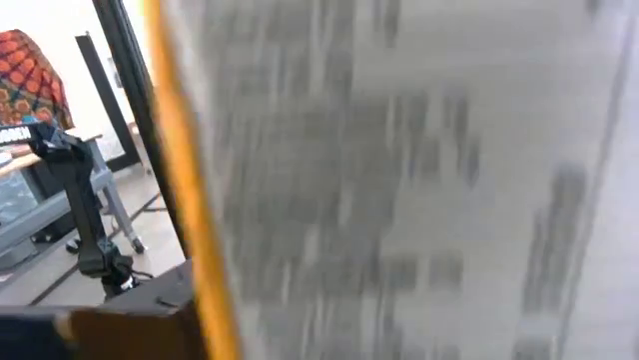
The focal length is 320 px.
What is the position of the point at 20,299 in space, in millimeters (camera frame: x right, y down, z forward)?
(-2082, 821, 2249)

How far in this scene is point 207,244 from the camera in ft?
0.168

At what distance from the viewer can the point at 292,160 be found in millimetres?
48

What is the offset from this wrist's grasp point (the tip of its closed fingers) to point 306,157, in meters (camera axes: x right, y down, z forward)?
(-0.012, -0.022, -0.061)

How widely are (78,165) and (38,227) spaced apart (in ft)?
5.497

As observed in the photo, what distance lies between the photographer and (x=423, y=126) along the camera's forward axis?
0.149 feet

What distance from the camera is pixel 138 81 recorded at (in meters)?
0.468

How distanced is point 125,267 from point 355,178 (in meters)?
0.900

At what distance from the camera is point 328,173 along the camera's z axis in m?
0.048

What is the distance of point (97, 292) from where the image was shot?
223.3 cm

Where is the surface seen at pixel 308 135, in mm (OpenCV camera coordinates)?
(-1, -7, 48)

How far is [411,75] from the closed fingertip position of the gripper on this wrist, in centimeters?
7.3

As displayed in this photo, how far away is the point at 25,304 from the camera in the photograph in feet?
7.197

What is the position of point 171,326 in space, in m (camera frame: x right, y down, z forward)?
(-0.026, 0.025, 0.056)

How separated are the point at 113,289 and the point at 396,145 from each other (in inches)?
36.49

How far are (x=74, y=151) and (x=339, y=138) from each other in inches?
29.49

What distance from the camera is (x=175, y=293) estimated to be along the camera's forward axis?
62 millimetres

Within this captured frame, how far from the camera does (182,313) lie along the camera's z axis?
0.060 m
